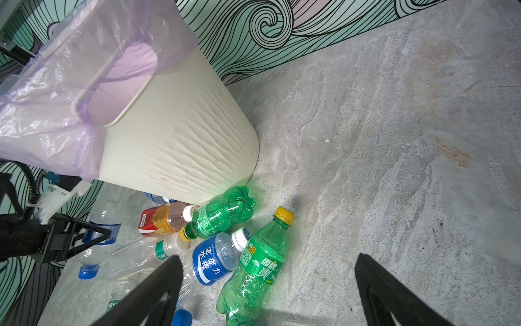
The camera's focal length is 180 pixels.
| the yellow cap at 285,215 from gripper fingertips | 187mm |
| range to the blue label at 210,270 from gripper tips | 230mm |
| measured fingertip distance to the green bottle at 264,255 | 172mm |
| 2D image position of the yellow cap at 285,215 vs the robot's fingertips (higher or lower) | higher |
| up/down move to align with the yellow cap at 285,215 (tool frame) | down 107mm |
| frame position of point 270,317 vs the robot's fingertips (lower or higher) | lower |
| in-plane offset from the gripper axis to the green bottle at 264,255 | left 2mm, down 134mm |
